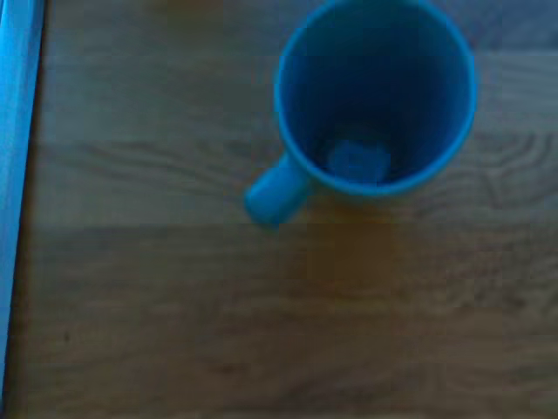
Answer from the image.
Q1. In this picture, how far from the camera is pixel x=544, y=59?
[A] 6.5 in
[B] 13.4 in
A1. [B] 13.4 in

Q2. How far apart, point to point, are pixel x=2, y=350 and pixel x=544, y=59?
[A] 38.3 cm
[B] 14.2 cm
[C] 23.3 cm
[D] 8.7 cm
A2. [A] 38.3 cm

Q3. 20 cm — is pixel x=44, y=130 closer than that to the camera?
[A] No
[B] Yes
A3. [A] No

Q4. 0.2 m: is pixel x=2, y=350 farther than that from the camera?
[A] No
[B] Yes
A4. [B] Yes

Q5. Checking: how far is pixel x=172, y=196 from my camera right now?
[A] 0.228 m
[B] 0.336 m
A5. [B] 0.336 m

